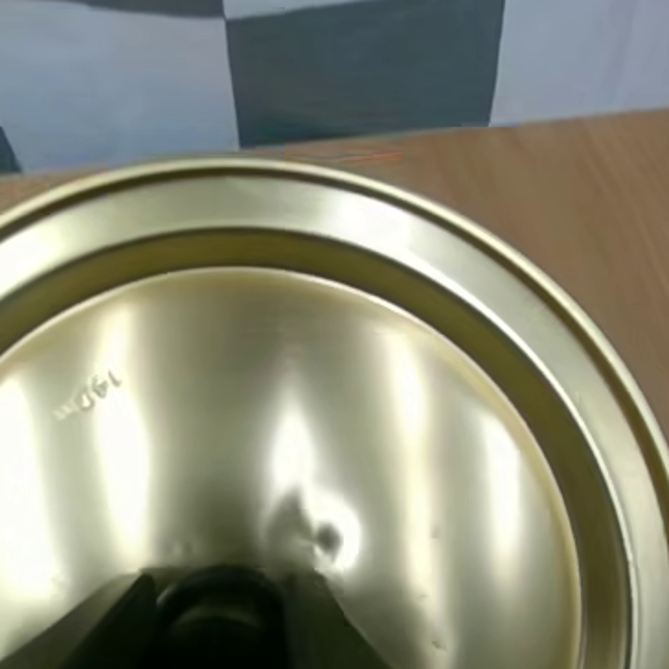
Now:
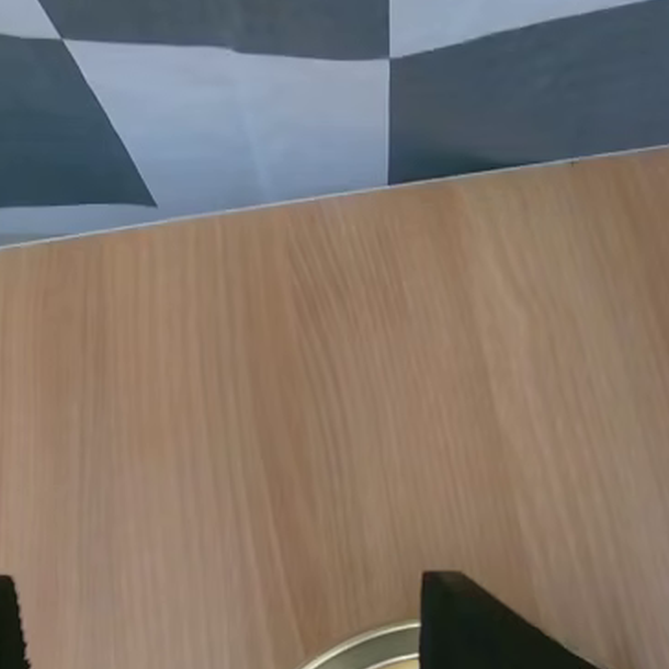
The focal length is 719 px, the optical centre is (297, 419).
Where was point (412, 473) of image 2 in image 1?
hidden
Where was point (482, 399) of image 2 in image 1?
hidden
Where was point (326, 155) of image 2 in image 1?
[178, 120]
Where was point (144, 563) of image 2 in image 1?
out of view
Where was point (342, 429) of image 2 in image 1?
hidden
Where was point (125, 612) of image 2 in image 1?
out of view
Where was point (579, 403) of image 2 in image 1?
hidden
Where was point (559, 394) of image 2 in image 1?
hidden
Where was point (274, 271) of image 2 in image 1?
hidden
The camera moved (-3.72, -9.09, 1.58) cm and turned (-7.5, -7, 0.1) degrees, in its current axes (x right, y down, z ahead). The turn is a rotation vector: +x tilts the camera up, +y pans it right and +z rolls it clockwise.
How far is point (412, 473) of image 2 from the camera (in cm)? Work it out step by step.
In image 1: hidden, so can't triangulate
Estimated depth ≈ 34.1 cm
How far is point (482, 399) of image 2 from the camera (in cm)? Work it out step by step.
In image 1: hidden, so can't triangulate
Estimated depth ≈ 34.9 cm
